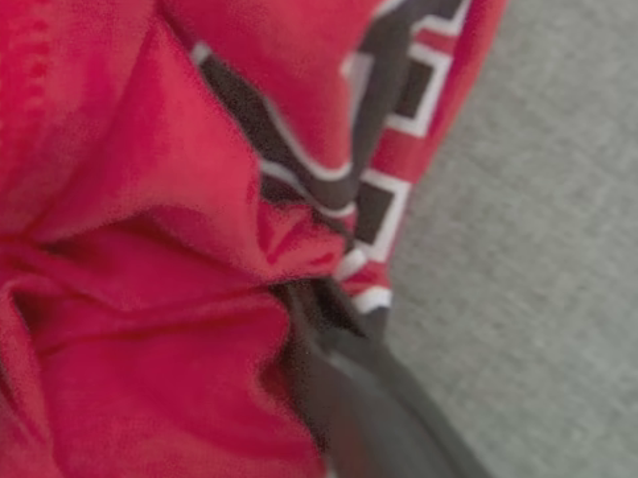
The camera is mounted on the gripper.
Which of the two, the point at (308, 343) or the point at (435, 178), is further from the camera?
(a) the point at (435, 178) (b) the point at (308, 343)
(a) the point at (435, 178)
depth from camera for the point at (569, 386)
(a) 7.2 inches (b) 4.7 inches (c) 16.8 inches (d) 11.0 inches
(b) 4.7 inches
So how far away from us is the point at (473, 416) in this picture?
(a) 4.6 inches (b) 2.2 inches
(a) 4.6 inches
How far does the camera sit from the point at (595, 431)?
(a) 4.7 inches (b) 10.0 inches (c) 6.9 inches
(a) 4.7 inches
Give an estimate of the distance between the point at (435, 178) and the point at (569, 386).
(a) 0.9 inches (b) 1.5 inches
(b) 1.5 inches
